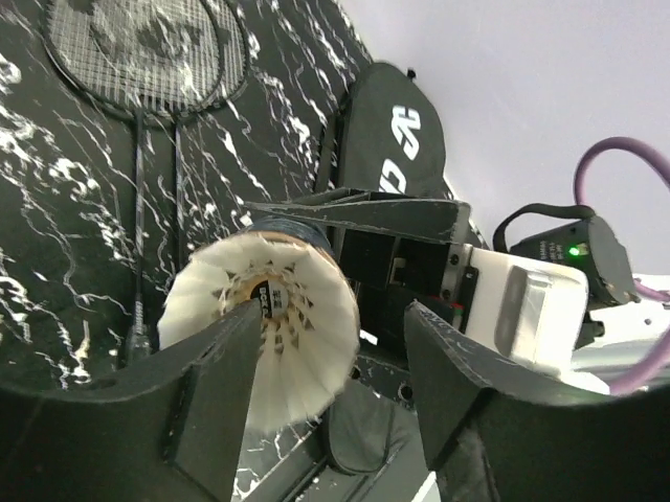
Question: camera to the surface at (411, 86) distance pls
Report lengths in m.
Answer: 0.778 meters

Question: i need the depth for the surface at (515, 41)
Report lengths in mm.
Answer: 681 millimeters

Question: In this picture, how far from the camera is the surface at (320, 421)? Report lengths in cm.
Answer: 48.8 centimeters

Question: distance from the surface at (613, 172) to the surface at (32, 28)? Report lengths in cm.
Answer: 82.9 centimeters

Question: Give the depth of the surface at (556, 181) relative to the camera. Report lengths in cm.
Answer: 73.7 centimeters

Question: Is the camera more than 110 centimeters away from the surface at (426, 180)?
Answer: No

